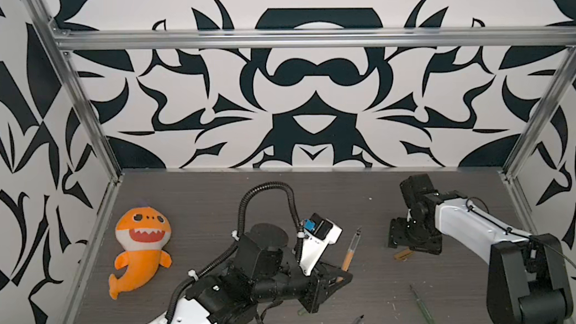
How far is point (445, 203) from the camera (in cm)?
74.7
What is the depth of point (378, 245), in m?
1.07
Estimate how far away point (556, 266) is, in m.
0.57
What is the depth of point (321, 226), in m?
0.64
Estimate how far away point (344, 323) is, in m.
0.93
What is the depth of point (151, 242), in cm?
99.4
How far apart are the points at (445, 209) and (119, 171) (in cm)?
98.1
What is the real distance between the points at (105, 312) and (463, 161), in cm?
107.4
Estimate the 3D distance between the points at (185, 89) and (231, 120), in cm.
14.6
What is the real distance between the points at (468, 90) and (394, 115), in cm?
19.7
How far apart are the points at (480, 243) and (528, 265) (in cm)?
7.2
